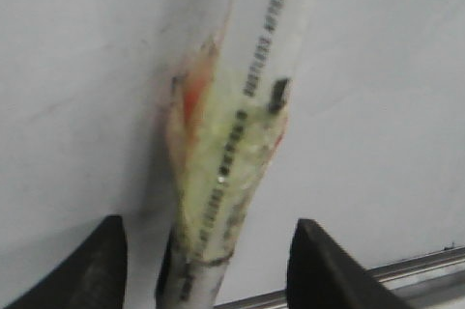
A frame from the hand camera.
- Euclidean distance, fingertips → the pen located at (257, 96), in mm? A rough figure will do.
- 51 millimeters.
